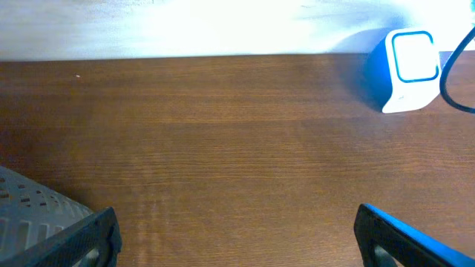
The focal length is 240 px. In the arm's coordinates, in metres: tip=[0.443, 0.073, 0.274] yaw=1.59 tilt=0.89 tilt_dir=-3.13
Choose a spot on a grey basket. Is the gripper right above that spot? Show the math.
Grey basket: at (38, 211)
Going straight down, the gripper lands at: (235, 238)
Gap right in the picture: about -0.180 m
Gap up in the picture: about 0.015 m
Picture right, in the arm's axes = (cos(yaw), sin(yaw)) = (cos(1.59), sin(1.59)) = (-0.019, 1.000)
Picture up, in the arm's axes = (-sin(yaw), cos(yaw)) = (-1.000, -0.019)
Move = gap right * picture right + gap up * picture up = -0.180 * (-0.019, 1.000) + 0.015 * (-1.000, -0.019) = (-0.012, -0.180) m
Goal = tip + move = (0.443, 0.073) + (-0.012, -0.180) = (0.431, -0.107) m
Length of the move = sqrt((-0.012)^2 + (-0.180)^2) = 0.180 m
Lined up (within 0.02 m)? 0.180 >= 0.02, so no
